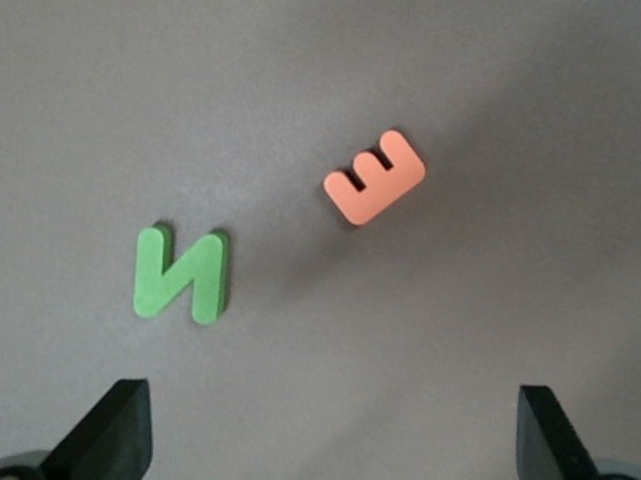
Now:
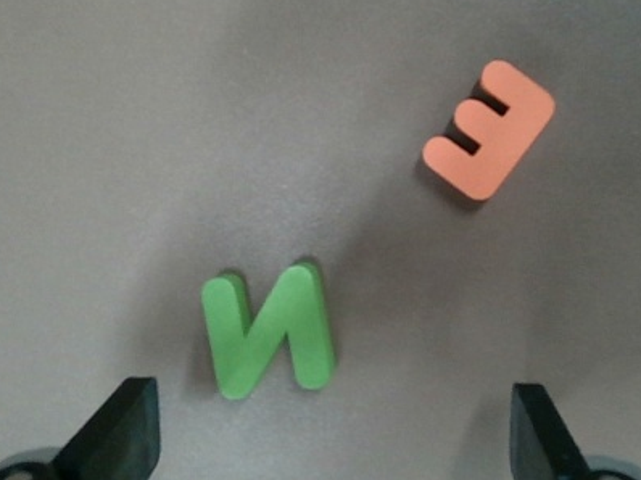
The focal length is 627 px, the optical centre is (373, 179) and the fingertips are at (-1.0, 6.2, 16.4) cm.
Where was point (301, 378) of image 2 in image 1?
[195, 314]
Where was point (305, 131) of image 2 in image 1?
[246, 138]
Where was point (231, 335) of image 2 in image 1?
[152, 271]
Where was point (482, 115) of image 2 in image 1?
[373, 165]
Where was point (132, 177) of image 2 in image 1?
[108, 134]
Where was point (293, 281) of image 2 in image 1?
[208, 244]
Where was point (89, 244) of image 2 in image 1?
[62, 174]
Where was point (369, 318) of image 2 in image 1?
[257, 284]
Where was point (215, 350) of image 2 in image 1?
[137, 277]
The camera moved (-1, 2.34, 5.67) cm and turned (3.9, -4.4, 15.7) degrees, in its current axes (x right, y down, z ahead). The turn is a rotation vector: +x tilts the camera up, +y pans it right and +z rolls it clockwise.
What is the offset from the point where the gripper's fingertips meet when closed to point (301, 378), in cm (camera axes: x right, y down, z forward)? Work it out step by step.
Same point in image 1: (195, 314)
Lens distortion: small, but the point shifts too little to triangulate reliably
Depth ≈ 15.9 cm
Right of the camera = (x - centre x) × depth / focal length = (301 - 373) × 15.9 / 627 = -1.8 cm
Down from the camera = (y - centre y) × depth / focal length = (378 - 179) × 15.9 / 627 = 5.0 cm
Offset = (right, down, depth) - fingertips = (-1.8, 5.0, 15.9) - (-1.0, 6.2, 16.4) = (-0.8, -1.2, -0.5) cm
Is that point where the fingertips would close? maybe
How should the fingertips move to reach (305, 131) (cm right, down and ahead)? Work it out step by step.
Same point in image 1: (246, 138)
Lens distortion: small
Corrected for the turn = (246, 138) rotated by (-3.9, 4.4, -15.7) degrees = (294, 209)
Disparity in y = 209 - 131 = 78 px
Pixels from centre = 209 - 179 = 30 px
Depth = (focal length × move down - pixels from centre × move ahead) / disparity = (627 × 2.34 - 30 × 5.67) / 78 = (1467.18 - 170.1) / 78 = 1297.08 / 78 = 16.6 cm
Right of the camera = (x - centre x) × depth / focal length = (305 - 373) × 16.6 / 627 = -1.8 cm
Down from the camera = (y - centre y) × depth / focal length = (131 - 179) × 16.6 / 627 = -1.3 cm
Offset = (right, down, depth) - fingertips = (-1.8, -1.3, 16.6) - (-1.0, 6.2, 16.4) = (-0.8, -7.5, 0.2) cm
Is that point where the fingertips would close? no
